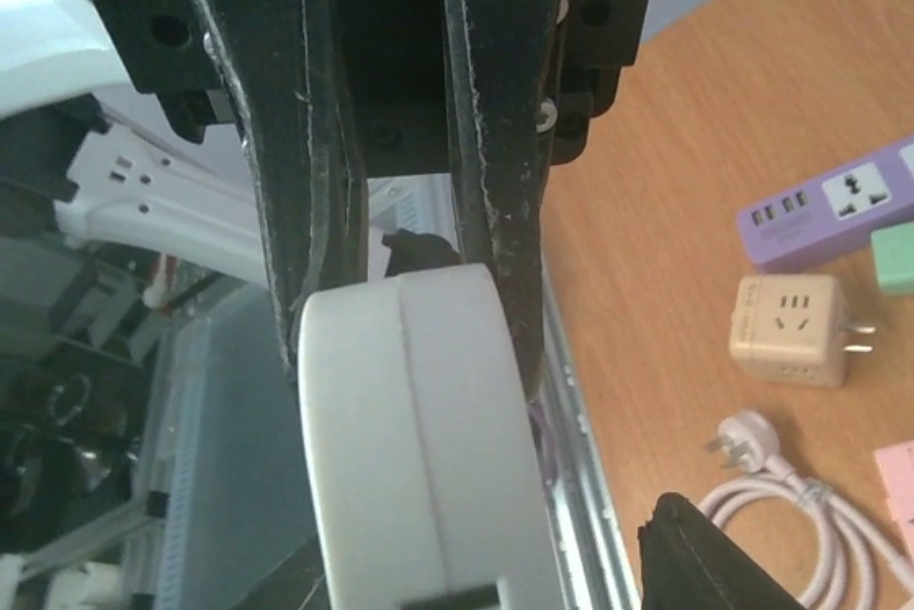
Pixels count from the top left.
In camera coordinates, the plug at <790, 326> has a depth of 0.38 m.
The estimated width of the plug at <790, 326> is 0.07 m.
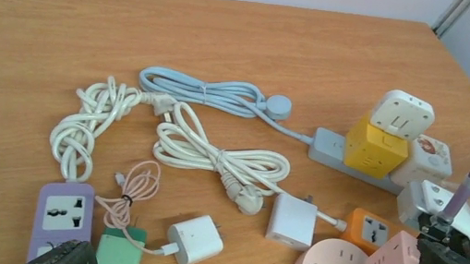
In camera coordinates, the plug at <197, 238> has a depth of 0.36 m.
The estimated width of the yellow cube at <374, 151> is 0.08 m.
